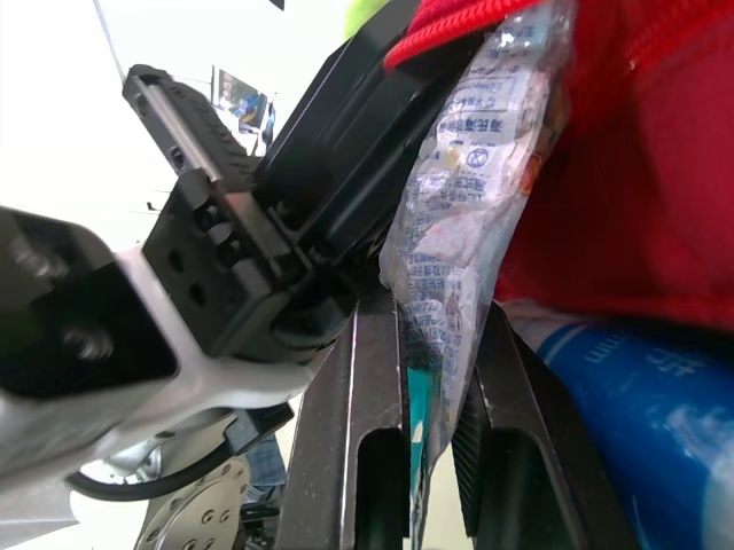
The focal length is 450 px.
Please tell me the depth of the spot at pixel (276, 188) as seen from the camera. [cm] Just the number.
Answer:
10
Is the spot at pixel (218, 212) or is the spot at pixel (465, 418) the farther one from the camera?
Answer:
spot at pixel (218, 212)
How far off is the spot at pixel (179, 265) from whoever took this picture in cm? Just the number.
Answer:
10
